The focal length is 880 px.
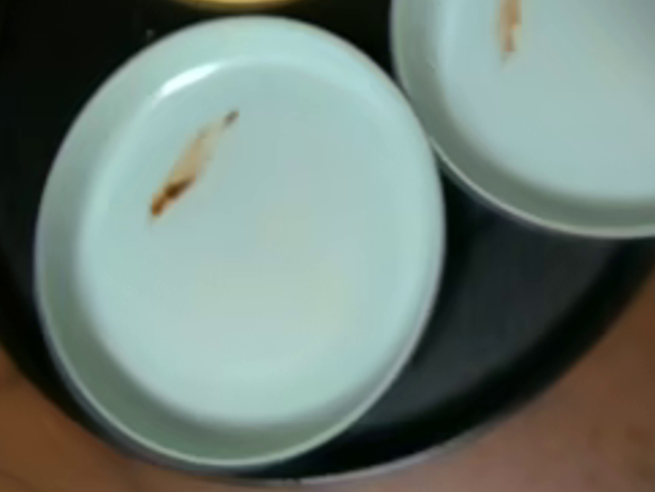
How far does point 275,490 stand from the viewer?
1.219ft

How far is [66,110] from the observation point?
426mm

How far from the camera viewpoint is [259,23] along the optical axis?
14.50 inches

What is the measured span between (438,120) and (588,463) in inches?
5.59

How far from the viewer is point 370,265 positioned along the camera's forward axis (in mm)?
355

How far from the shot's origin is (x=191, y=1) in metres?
0.396

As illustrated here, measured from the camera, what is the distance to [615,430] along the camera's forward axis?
323mm

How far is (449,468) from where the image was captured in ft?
1.131

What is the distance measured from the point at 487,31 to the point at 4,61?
245mm

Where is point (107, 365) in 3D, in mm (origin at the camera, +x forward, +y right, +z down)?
(393, -96, 52)

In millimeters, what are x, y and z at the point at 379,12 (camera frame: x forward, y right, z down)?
(367, 22, -99)

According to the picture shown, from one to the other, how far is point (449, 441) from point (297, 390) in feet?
0.228

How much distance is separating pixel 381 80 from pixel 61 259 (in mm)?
166

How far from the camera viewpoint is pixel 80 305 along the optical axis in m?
0.399

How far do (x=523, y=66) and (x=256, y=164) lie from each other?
11.9 centimetres

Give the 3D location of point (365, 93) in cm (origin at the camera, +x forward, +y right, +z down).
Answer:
(35.5, 1.6, -6.2)

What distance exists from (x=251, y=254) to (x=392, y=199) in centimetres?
6.7

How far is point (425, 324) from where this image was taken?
0.351 m
